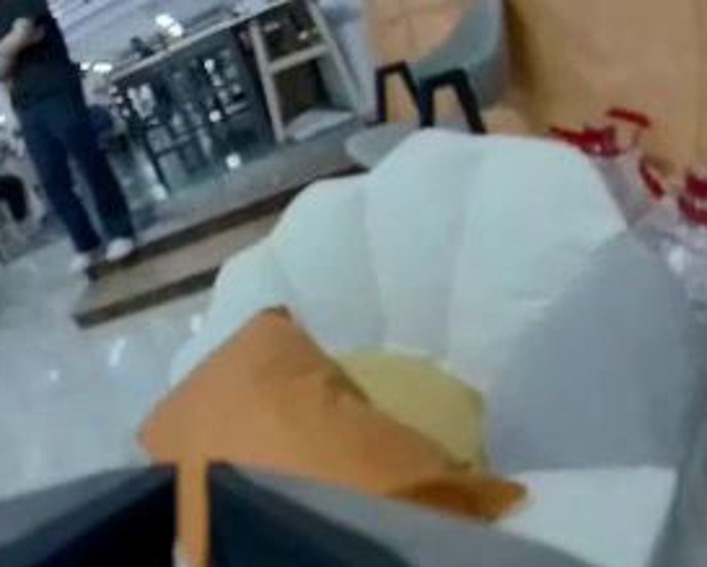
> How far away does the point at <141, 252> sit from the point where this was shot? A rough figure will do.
170 centimeters.
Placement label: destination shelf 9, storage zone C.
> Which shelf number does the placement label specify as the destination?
The placement label specifies shelf 9.
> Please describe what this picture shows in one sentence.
The picture shows a tilted indoor view of a pale, shell-shaped seat holding an orange cushion and a yellow one, with a standing person, steps and a grey chair in the background.
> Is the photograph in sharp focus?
No, the photograph is noticeably blurry throughout.
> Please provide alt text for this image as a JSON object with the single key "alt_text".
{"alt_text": "A blurry, tilted indoor view of a scalloped pale seat with cushions on it, and a person standing near low steps in the background."}
